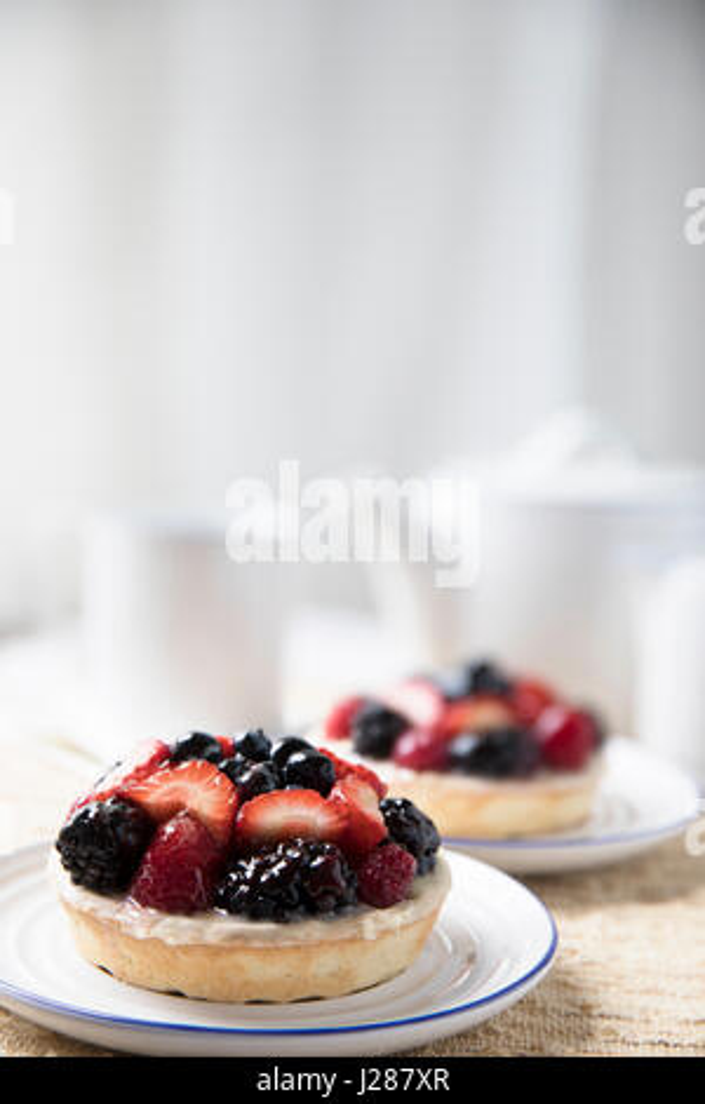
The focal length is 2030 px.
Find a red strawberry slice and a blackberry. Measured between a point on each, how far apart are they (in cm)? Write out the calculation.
Red strawberry slice: pixel (189, 795), depth: about 47.7 cm
Blackberry: pixel (290, 882), depth: about 46.2 cm
Offset across the image: about 3.0 cm
Depth offset = 47.7 - 46.2 = 1.5 cm
Distance = sqrt(offset across the image^2 + depth offset^2) = sqrt(3.0^2 + 1.5^2) = 3.4 cm
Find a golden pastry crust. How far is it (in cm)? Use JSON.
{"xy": [254, 959], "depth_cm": 45.9}
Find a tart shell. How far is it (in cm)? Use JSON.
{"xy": [487, 797], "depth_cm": 59.6}
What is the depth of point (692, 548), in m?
0.748
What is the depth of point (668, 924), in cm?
55.4
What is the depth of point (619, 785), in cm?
65.2
